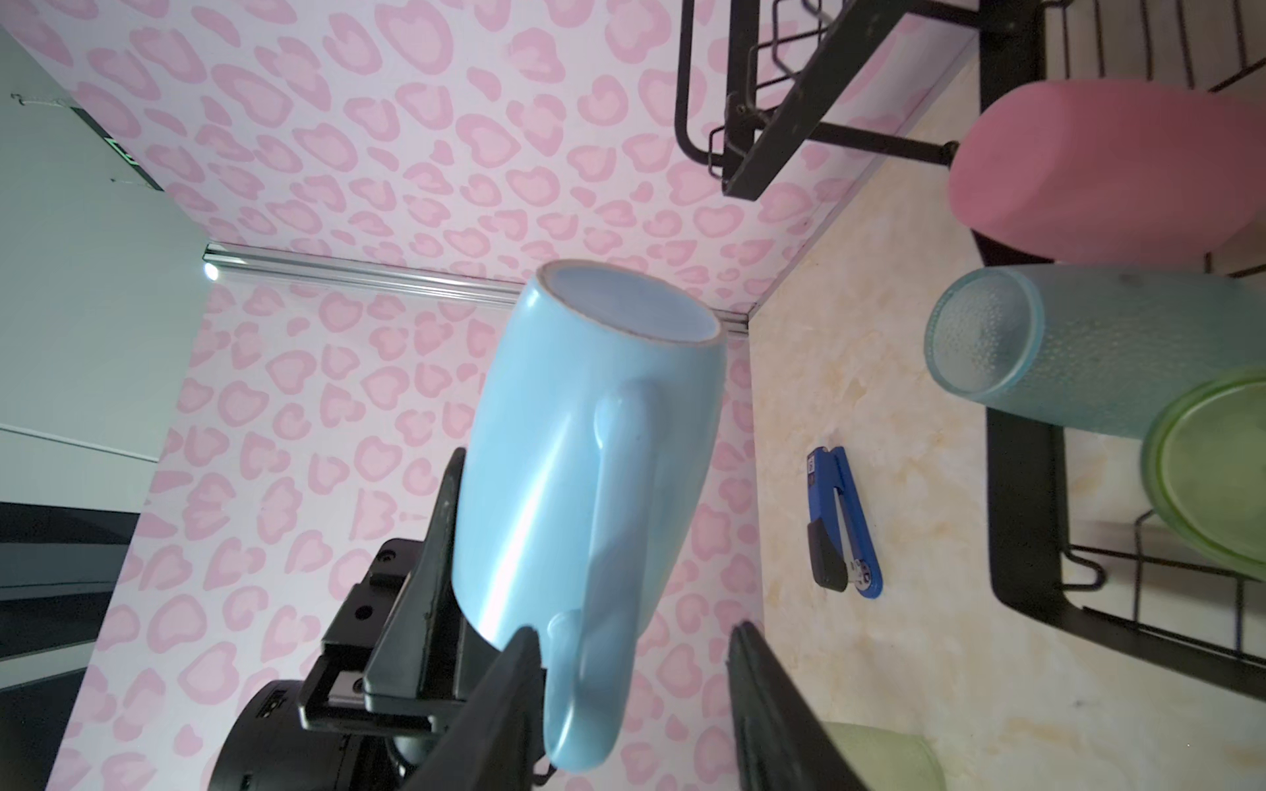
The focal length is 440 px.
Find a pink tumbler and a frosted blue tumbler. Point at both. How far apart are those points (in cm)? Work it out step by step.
Pink tumbler: pixel (1101, 171), depth ≈ 19.0 cm
Frosted blue tumbler: pixel (1075, 347), depth ≈ 18.1 cm
Difference in the image plane ≈ 7.5 cm
Depth difference = 19.0 − 18.1 = 0.9 cm
Straight-line distance = √(difference in the image plane² + depth difference²) = √(7.5² + 0.9²) = 7.6 cm
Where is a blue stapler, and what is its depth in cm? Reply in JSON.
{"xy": [841, 550], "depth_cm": 45.3}
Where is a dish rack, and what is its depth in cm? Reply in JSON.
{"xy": [1026, 28], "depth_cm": 29.9}
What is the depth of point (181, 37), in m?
0.458
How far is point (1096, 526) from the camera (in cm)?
26.8
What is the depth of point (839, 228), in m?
0.564
